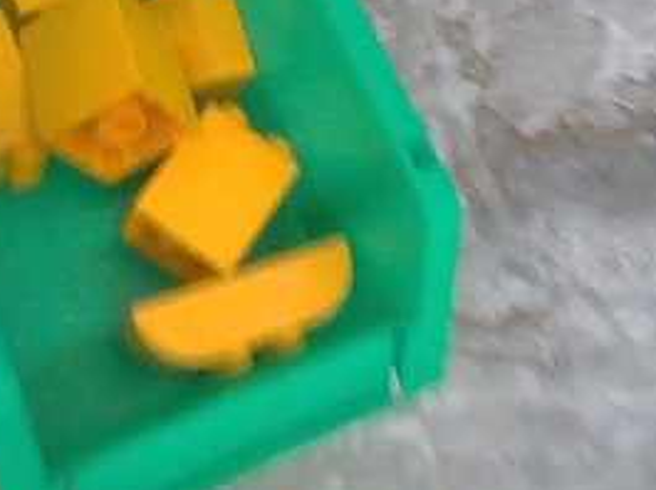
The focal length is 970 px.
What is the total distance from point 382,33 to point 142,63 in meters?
0.113

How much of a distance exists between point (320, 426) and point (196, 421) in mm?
36

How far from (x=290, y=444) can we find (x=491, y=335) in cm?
9.2

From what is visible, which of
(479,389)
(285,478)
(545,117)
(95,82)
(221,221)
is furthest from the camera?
(545,117)

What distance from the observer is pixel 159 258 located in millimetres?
283

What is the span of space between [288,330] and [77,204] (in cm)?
7.4

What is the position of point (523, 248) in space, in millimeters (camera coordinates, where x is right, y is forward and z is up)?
(65, 331, -1)

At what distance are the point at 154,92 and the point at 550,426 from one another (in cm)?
16.8

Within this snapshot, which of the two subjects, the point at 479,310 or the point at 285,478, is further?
the point at 479,310

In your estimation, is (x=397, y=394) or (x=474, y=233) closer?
(x=397, y=394)

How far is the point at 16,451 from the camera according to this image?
0.204 m

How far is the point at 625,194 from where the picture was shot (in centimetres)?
34.8

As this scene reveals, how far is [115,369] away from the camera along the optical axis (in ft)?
0.909

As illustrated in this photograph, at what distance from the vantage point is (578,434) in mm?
322

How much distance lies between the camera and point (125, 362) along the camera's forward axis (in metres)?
0.278

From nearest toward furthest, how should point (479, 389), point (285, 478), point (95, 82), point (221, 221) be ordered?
point (95, 82) < point (221, 221) < point (285, 478) < point (479, 389)

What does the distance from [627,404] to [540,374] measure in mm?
32

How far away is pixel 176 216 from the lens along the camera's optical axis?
0.852 feet

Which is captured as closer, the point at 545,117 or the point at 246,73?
the point at 246,73

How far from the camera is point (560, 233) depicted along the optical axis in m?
0.337

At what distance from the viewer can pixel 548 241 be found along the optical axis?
0.335m

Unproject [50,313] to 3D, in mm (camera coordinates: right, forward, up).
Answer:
(-78, 274, -19)

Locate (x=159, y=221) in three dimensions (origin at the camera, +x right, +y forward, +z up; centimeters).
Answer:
(-4.5, 25.8, 0.7)
